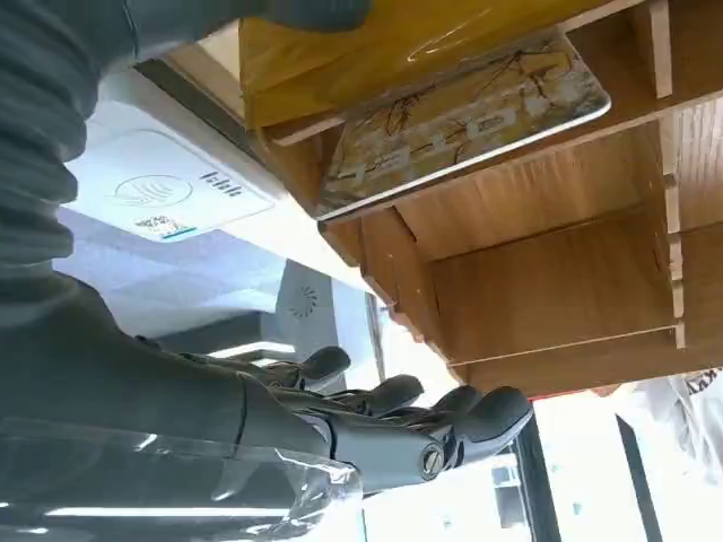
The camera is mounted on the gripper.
For this photo, is the surface at column 523, row 365 or the surface at column 305, row 92 closer to the camera?

Going with the surface at column 305, row 92.

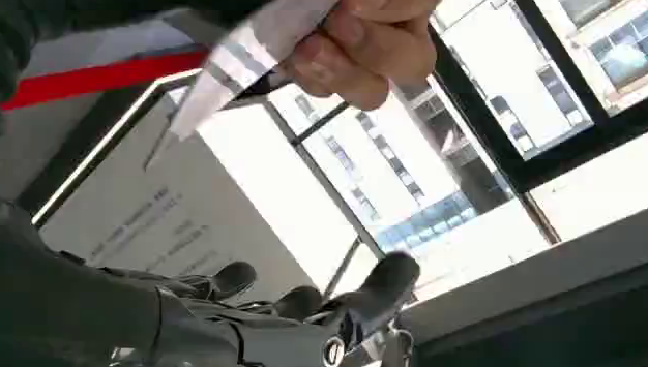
For this photo, is the surface at column 215, row 190 or the surface at column 137, row 68 closer to the camera?

Going with the surface at column 137, row 68.

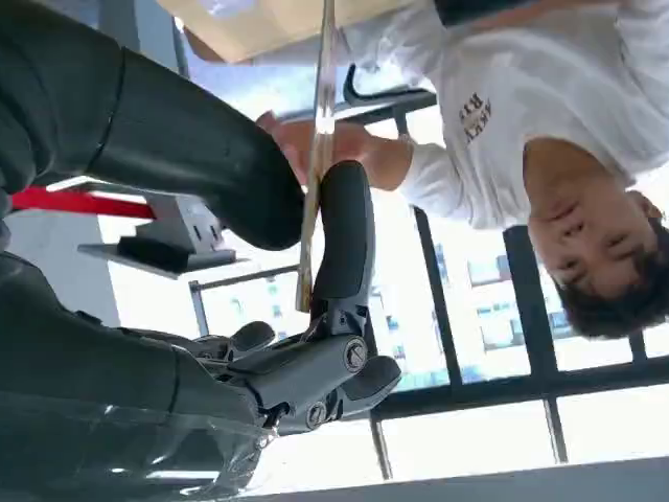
For this photo, is the surface at column 431, row 443 or the surface at column 446, row 86 closer to the camera?

Going with the surface at column 446, row 86.

